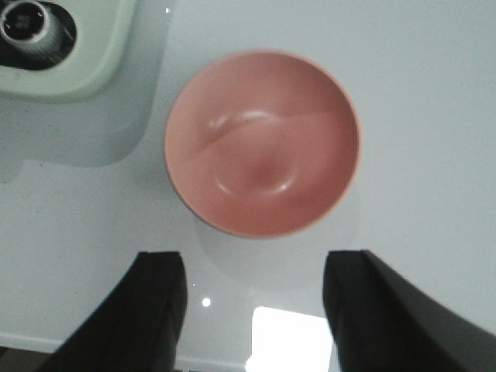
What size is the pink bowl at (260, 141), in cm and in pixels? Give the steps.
True size ~ 13.4 cm
Edges: (164, 143), (358, 143)
Size in the image = 358 - 164 = 194 px
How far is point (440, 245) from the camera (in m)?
0.318
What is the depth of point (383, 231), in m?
0.318
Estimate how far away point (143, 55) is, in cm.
33.0
